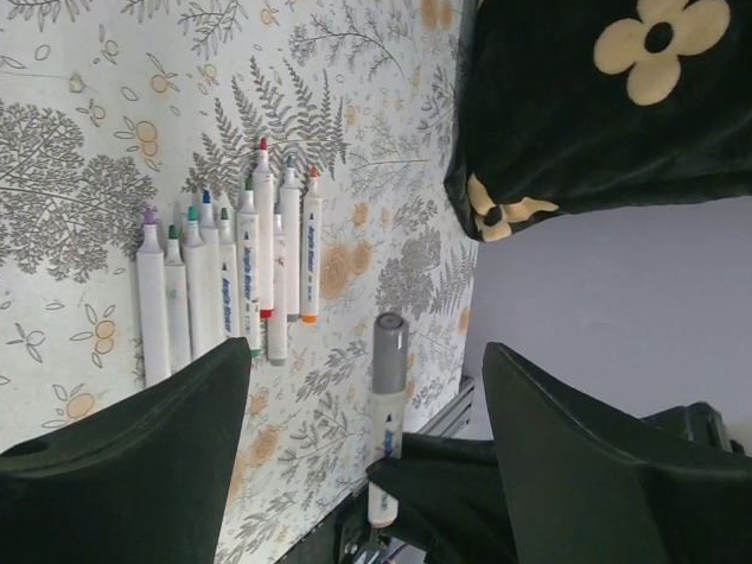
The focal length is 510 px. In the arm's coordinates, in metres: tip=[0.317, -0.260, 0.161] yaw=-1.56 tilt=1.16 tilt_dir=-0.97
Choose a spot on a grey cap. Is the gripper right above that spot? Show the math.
Grey cap: pixel (389, 325)
Where the gripper would land: (56, 272)
Gap right in the image ≈ 0.024 m
Gap up in the image ≈ -0.003 m
Image right, in the arm's axes = (cos(yaw), sin(yaw)) = (cos(-1.56), sin(-1.56)) = (0.011, -1.000)
Image up, in the arm's axes = (-sin(yaw), cos(yaw)) = (1.000, 0.011)
Move = gap right * image right + gap up * image up = 0.024 * (0.011, -1.000) + (-0.003) * (1.000, 0.011) = (-0.003, -0.024) m
Goal = tip + move = (0.317, -0.260) + (-0.003, -0.024) = (0.314, -0.284) m
Distance to move = sqrt((-0.003)^2 + (-0.024)^2) = 0.024 m
Lined up (within 0.02 m)? 0.024 >= 0.02, so no
